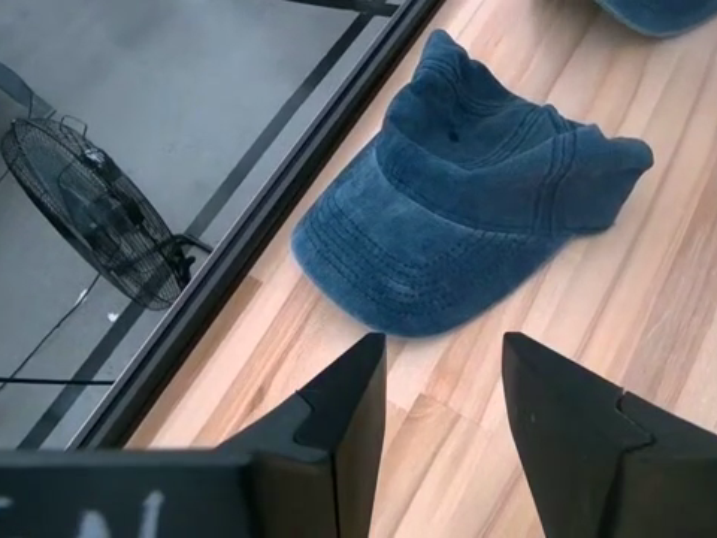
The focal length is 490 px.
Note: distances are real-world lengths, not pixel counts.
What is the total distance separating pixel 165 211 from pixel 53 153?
2.084ft

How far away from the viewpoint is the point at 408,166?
296mm

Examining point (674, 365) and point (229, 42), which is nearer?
point (674, 365)

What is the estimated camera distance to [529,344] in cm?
9.4

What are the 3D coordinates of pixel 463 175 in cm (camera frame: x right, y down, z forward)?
(6.0, -5.3, 26.9)

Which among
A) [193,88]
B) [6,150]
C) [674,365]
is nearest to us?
[674,365]

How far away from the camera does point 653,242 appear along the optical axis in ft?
0.863

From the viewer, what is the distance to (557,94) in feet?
1.102

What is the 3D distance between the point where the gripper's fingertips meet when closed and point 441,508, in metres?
0.169

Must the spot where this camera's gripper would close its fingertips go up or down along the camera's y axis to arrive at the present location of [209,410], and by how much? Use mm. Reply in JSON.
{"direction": "down", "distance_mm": 69}

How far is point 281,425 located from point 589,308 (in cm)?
23.8

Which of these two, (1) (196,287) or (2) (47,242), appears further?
(2) (47,242)

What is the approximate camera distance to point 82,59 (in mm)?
2556

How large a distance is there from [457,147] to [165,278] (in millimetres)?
1094

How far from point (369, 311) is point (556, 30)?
10.79 inches

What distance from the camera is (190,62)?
7.312ft

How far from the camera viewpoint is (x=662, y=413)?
2.51 inches

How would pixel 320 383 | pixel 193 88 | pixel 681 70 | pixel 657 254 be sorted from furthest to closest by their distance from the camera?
1. pixel 193 88
2. pixel 681 70
3. pixel 657 254
4. pixel 320 383

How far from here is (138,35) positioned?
2.494 metres

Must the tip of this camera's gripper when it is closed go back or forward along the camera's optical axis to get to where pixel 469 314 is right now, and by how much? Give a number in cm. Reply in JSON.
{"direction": "forward", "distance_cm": 17.0}

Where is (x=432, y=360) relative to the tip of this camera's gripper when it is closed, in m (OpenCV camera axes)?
(0.023, 0.033, 0.169)

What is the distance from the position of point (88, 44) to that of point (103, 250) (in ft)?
6.103

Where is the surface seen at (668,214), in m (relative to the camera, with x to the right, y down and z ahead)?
(0.182, -0.032, 0.268)

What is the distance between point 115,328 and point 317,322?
1.448 meters

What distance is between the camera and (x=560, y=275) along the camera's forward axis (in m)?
0.274

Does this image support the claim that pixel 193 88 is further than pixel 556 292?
Yes

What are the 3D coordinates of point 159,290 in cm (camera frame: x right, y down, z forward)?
(-51.2, 5.6, 129.9)
